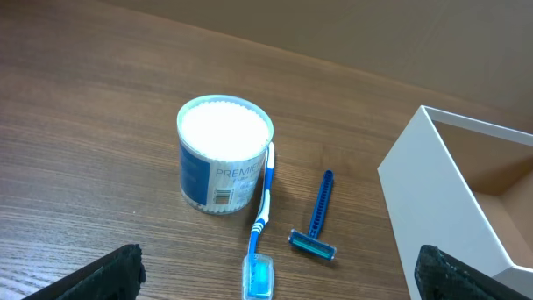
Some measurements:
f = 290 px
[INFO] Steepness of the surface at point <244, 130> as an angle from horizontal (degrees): 5°
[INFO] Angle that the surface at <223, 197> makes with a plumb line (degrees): 2°
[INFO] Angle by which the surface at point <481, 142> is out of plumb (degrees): 3°
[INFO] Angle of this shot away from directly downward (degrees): 49°
